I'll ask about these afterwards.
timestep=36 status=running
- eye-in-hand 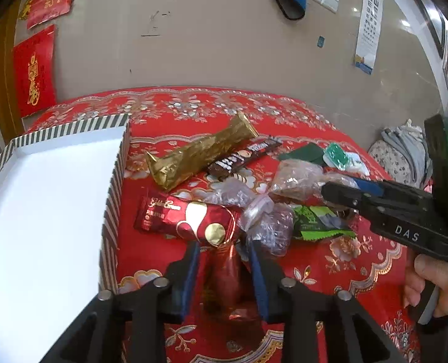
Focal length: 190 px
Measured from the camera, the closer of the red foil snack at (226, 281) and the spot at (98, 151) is the red foil snack at (226, 281).
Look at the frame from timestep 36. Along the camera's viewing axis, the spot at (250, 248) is 11 centimeters out.
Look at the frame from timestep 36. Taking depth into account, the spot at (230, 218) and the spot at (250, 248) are 3 centimeters apart.
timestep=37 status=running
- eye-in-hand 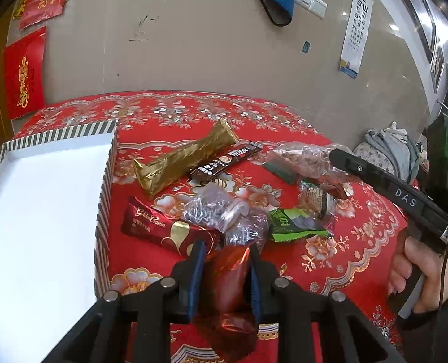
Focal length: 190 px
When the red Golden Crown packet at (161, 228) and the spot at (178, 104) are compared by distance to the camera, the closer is the red Golden Crown packet at (161, 228).
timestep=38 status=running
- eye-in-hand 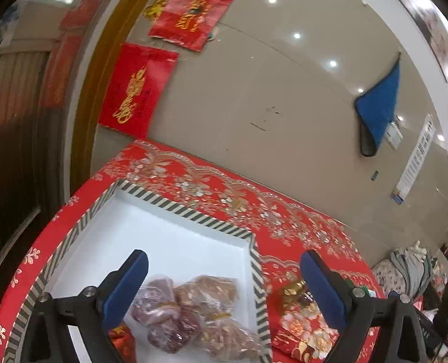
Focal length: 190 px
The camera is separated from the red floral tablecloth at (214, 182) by 46 centimeters.
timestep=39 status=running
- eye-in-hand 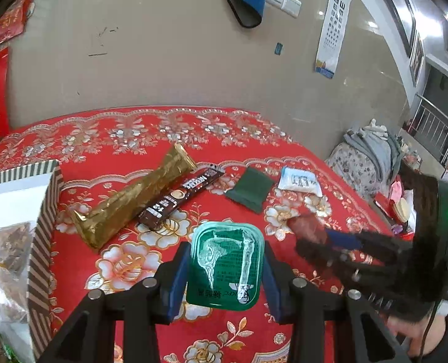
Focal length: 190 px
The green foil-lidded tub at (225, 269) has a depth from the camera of 10 centimeters.
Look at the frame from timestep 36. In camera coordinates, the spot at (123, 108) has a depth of 33 centimeters.
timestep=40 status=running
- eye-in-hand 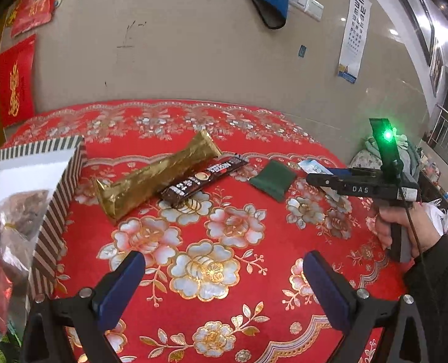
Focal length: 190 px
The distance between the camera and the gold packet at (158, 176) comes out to 19 centimeters.
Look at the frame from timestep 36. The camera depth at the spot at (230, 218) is 13 centimeters.
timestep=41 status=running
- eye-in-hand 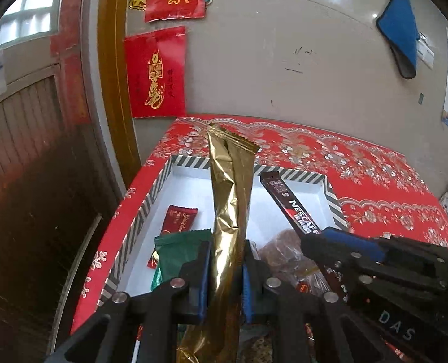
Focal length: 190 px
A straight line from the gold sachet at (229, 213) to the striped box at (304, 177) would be 19 centimeters long.
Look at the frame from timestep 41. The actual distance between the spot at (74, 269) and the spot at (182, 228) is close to 39 centimeters.
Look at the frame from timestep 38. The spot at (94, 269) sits 15 centimeters from the camera.
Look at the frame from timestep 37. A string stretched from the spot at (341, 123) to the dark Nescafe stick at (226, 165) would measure 96 centimeters.
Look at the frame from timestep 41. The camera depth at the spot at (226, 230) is 10 centimeters.
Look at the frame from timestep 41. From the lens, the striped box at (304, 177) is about 25 centimeters away.
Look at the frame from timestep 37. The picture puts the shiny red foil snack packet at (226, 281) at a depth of 8 centimeters.
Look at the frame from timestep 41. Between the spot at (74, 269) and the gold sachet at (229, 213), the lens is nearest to the gold sachet at (229, 213).
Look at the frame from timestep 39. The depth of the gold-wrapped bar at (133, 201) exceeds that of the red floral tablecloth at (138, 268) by 3 centimeters.
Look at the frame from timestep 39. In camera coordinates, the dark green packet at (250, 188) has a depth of 27 centimeters.
